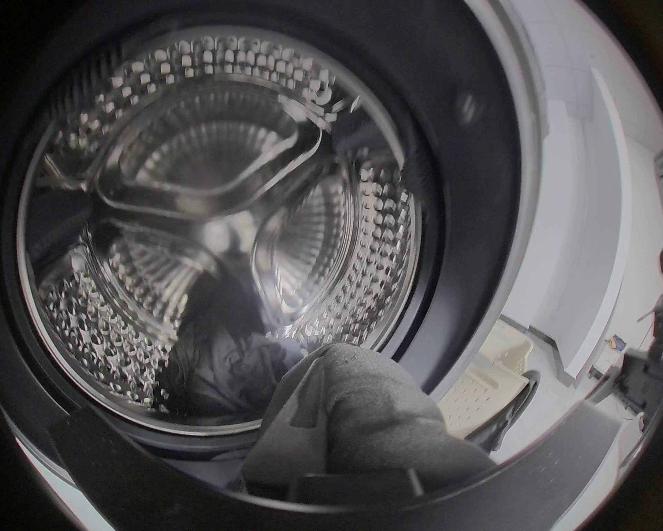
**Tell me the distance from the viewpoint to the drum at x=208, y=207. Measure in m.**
It's roughly 0.229 m from the lens.

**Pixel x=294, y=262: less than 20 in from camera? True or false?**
true

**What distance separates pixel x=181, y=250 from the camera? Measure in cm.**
It's roughly 23.7 cm from the lens.

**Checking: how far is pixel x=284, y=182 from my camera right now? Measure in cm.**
27.6 cm from the camera.

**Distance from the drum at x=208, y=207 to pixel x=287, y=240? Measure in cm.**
About 14.8 cm apart.

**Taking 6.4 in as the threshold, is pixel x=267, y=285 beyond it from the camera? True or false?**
true

